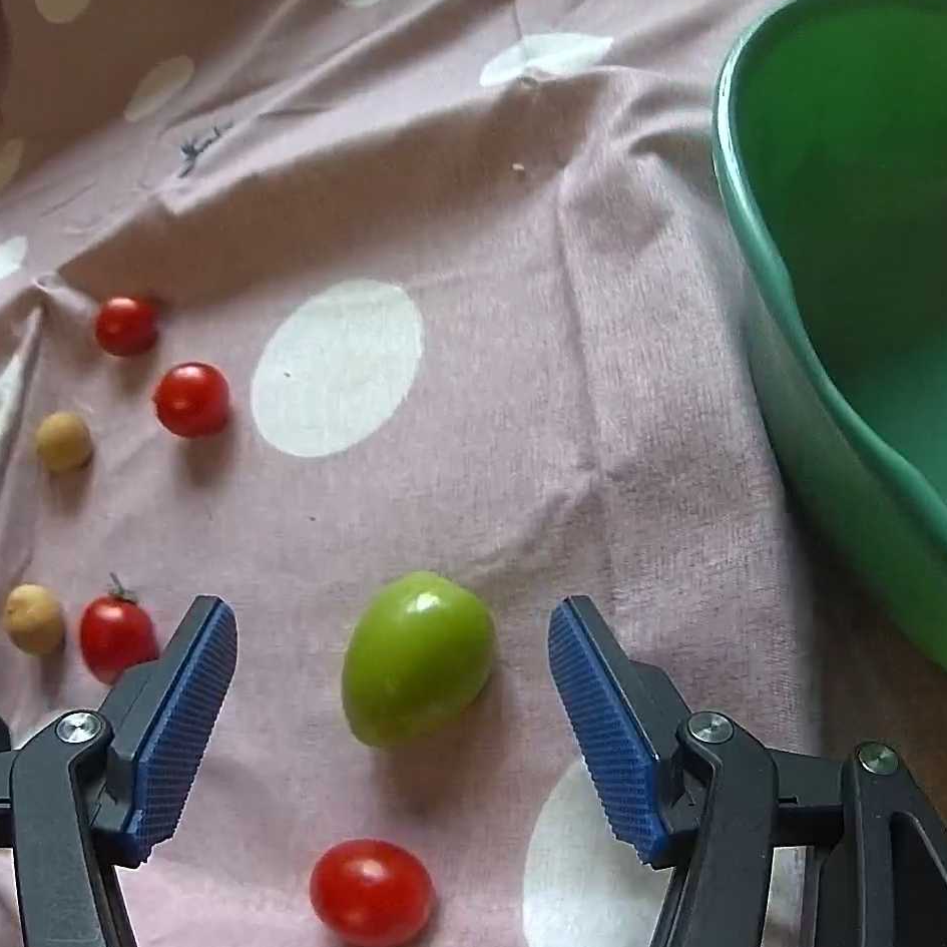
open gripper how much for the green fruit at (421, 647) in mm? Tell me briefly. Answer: 32 millimetres or so.
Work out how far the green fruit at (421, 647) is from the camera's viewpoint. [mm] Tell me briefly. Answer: About 130 millimetres from the camera.
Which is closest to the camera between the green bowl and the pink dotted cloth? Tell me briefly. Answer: The green bowl, I think.
